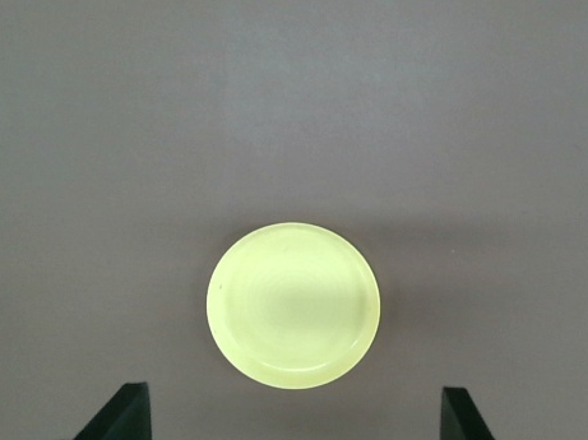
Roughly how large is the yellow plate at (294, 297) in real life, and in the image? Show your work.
Actual size ≈ 18.4 cm
Edge pixels: (207, 306), (379, 306)
Apparent size = 379 - 207 = 172 px
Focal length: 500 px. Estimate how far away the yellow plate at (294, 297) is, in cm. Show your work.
Distance from the camera = focal length * actual size / apparent size = 500 * 18.4 / 172 = 53.5 cm
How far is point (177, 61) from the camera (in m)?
0.51
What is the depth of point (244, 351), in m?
0.54
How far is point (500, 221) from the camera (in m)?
0.53
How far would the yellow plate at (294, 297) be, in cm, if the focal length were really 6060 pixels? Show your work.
Distance from the camera = focal length * actual size / apparent size = 6060 * 18.4 / 172 = 648.3 cm
